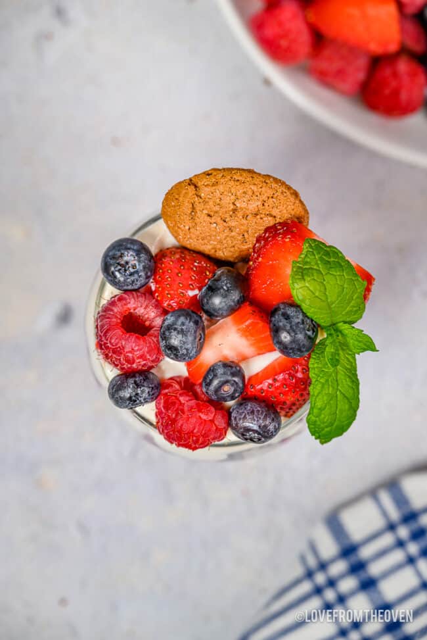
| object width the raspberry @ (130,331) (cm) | 1.8 |
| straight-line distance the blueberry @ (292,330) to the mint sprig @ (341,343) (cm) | 1.7 |
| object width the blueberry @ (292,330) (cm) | 1.5 |
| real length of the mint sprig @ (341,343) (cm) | 5.2 |
